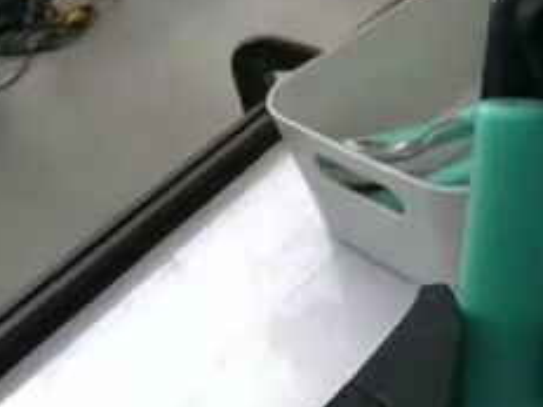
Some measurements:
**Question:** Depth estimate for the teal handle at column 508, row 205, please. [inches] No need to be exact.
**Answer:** ~4 inches

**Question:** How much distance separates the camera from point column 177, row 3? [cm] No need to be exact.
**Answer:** ~282 centimetres

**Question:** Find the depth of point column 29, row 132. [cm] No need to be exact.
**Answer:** ~238 centimetres

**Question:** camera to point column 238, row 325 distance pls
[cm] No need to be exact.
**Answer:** ~38 centimetres

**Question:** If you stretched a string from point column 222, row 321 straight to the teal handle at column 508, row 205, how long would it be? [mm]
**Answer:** ~306 millimetres

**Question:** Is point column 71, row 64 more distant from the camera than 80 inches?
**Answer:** yes

